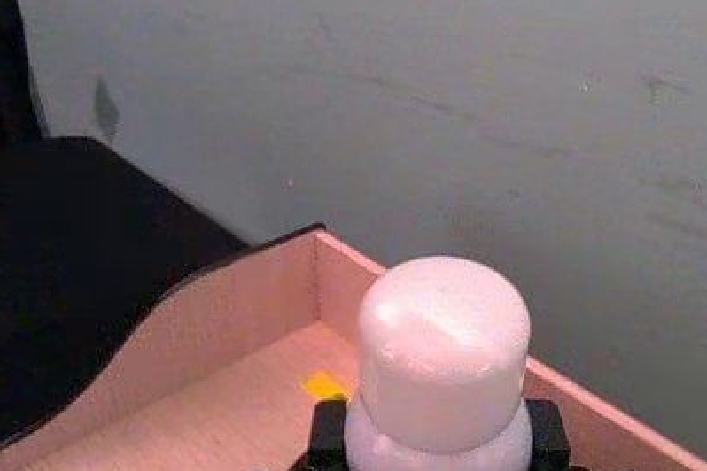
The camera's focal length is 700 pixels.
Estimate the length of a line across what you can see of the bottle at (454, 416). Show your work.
True span ≈ 3.8 cm
Edge pixels: (345, 418), (526, 415)
Span in pixels = √((526 − 345)² + (418 − 415)²) = 181 px
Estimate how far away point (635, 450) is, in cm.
23.2
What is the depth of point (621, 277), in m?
0.338
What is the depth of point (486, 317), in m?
0.130
